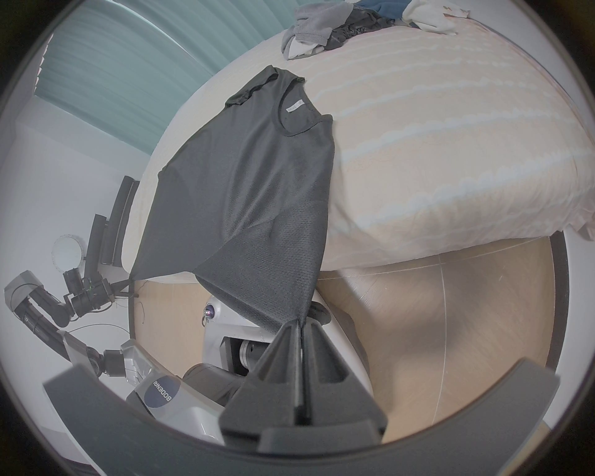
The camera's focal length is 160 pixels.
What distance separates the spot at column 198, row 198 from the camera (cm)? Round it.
Around 28cm.
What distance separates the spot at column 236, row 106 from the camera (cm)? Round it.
Around 33cm.
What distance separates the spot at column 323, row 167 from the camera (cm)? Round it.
Around 16cm.
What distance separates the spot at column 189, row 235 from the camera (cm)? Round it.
Around 27cm.
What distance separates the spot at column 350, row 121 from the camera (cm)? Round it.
Around 17cm.
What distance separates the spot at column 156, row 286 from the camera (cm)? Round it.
Around 121cm.
